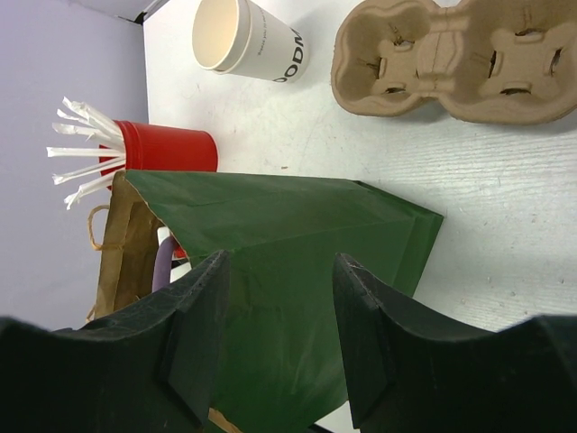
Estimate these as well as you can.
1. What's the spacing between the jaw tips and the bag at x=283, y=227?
Approximately 65 mm
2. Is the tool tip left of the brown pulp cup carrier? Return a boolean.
True
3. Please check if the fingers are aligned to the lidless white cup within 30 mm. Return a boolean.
False
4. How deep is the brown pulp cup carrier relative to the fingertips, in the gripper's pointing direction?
Approximately 207 mm
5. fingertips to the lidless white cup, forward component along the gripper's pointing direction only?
Approximately 287 mm
